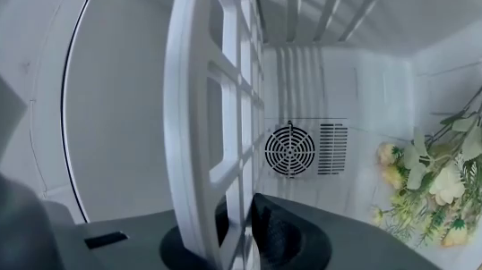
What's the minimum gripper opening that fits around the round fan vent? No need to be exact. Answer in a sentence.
The physical width of the round fan vent comes out to 3 inches.
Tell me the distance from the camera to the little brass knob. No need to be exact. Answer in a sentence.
The camera can't see the little brass knob from here.
